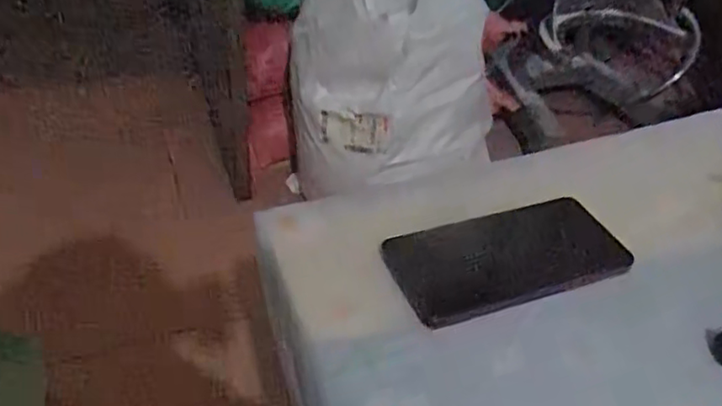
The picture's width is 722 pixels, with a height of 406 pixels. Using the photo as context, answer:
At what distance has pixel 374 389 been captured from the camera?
1.188ft

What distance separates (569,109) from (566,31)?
0.195 metres

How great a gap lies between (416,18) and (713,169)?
68.6 centimetres

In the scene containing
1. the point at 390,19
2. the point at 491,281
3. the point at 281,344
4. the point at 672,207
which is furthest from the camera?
the point at 390,19

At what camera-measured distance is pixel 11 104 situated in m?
0.261

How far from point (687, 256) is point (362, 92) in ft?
1.949

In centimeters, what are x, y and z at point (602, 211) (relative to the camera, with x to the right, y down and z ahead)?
(18.2, 0.7, 48.2)

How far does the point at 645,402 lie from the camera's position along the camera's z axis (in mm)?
375

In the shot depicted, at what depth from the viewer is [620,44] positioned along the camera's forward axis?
1.443 meters

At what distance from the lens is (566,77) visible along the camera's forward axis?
4.792 feet

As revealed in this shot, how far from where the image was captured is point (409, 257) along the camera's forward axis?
0.430 m

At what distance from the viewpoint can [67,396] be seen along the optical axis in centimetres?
29.2

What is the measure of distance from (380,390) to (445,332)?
59 millimetres

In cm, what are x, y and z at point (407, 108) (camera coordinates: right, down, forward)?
(7.3, -14.9, 100.3)

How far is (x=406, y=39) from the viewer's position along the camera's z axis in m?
0.987

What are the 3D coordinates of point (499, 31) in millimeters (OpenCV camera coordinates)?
(287, -355, 1323)

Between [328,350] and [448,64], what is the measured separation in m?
0.714

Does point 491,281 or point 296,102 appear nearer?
point 491,281

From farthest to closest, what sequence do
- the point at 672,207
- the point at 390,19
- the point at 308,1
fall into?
1. the point at 308,1
2. the point at 390,19
3. the point at 672,207

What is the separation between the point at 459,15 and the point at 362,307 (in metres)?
0.874

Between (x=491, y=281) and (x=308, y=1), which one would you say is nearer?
(x=491, y=281)

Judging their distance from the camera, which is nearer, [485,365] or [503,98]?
[485,365]

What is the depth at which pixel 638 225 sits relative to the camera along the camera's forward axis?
1.576 ft
